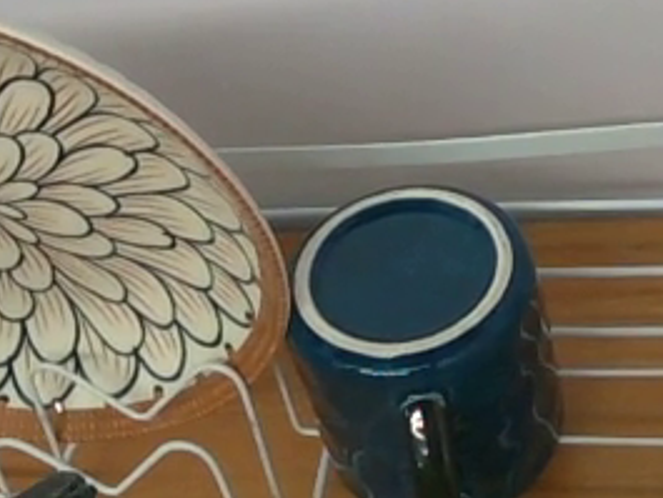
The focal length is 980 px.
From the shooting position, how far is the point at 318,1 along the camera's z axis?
0.40 m

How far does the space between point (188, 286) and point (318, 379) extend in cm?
5.2

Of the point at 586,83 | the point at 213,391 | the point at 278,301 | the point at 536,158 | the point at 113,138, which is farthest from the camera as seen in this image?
the point at 536,158

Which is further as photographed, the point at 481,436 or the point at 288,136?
the point at 288,136

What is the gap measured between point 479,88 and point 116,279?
179 millimetres

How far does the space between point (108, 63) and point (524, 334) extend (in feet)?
0.81

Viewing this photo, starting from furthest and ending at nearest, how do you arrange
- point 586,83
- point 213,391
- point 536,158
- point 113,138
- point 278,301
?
point 536,158 → point 586,83 → point 213,391 → point 278,301 → point 113,138

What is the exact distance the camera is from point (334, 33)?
0.41 metres

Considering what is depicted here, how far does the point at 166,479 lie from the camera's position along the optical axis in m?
0.41

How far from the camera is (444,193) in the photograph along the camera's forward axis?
1.084 ft

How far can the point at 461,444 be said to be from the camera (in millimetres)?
308

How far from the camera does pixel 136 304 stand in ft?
1.10

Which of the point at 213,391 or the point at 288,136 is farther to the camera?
the point at 288,136

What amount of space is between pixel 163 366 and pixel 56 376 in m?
0.04

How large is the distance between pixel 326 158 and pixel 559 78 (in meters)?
0.11

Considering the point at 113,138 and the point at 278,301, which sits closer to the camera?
the point at 113,138

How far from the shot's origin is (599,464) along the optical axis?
1.209 ft

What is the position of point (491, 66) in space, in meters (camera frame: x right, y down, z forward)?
(0.068, -0.077, 0.407)

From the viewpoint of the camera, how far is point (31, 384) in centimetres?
37.1

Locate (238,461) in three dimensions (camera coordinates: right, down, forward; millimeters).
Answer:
(-37, 86, 411)

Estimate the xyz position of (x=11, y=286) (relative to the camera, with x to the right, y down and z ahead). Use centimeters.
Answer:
(-10.7, 1.2, 34.0)

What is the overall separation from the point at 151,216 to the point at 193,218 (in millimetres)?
15

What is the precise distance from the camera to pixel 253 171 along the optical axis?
0.48 meters
